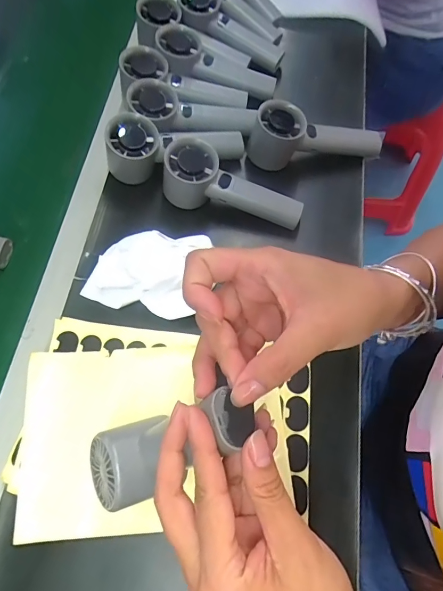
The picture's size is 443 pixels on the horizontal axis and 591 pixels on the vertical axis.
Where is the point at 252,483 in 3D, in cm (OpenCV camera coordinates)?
(1.5, 9.3, 19.2)

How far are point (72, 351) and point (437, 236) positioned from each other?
0.34 meters

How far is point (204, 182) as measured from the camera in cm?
41.0

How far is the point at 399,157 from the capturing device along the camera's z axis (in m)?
1.41

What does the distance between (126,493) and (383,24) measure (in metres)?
0.80

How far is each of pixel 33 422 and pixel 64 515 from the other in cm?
7.9

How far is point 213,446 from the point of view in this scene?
0.19 m

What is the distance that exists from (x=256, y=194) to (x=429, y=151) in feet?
3.13

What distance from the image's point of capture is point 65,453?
12.88 inches

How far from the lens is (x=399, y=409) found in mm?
393

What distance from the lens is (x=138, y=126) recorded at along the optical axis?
42.0 centimetres

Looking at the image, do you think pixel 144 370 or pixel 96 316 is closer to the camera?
pixel 144 370

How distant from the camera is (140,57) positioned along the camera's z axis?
45.9cm

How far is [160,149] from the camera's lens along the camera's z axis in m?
0.44

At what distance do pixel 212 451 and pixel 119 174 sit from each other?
0.36 m

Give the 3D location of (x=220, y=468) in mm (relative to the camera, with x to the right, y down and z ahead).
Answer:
(-1, 84, 189)

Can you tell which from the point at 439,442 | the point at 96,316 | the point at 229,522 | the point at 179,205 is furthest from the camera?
the point at 179,205

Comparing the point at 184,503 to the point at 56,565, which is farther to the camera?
the point at 56,565

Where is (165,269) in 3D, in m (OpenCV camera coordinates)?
(-0.057, -0.027, 0.400)

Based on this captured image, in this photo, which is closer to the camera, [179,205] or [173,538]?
[173,538]

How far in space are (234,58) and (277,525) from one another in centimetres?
53.7

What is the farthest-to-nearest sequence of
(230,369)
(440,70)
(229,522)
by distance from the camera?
(440,70) → (230,369) → (229,522)

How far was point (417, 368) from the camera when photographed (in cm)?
37.9
